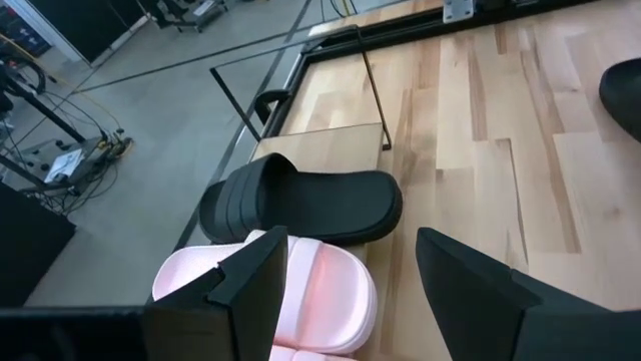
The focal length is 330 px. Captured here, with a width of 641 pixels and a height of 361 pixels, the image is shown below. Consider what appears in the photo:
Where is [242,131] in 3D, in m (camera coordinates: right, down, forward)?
(-0.578, -0.372, 2.329)

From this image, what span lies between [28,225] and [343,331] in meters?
2.53

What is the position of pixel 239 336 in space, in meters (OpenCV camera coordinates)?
(-0.016, 0.029, 0.062)

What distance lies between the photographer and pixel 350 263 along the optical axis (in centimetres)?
29.8

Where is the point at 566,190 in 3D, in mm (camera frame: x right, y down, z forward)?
(255, 7, 337)

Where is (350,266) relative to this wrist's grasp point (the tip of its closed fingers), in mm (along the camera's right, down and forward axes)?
(14, 56, 187)

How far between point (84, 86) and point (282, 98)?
508.0 centimetres

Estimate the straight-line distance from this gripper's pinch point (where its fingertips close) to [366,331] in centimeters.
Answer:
17.4

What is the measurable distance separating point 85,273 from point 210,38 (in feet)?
9.74

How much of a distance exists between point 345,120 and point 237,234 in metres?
0.28

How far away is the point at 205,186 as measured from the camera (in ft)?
6.85

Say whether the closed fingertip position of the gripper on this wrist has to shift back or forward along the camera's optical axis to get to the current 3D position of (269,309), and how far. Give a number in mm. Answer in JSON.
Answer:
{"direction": "back", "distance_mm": 27}

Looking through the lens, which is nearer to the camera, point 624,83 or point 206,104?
point 624,83

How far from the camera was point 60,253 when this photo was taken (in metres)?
2.14

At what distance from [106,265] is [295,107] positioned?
1922 millimetres

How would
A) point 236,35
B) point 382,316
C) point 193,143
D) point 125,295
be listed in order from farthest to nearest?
point 236,35, point 193,143, point 125,295, point 382,316

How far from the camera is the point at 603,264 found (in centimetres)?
28.5

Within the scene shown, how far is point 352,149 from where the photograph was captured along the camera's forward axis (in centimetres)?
42.4

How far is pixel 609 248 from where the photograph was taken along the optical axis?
291mm

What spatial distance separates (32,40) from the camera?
4657 mm

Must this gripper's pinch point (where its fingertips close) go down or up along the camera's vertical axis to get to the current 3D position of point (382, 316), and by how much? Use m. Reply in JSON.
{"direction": "down", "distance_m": 0.115}

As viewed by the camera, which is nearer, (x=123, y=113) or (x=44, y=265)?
(x=44, y=265)

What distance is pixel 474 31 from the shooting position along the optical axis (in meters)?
0.57

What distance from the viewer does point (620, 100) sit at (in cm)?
35.0

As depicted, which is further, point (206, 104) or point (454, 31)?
point (206, 104)

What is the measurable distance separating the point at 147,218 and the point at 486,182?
217.7 cm

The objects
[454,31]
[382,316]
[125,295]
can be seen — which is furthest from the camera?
[125,295]
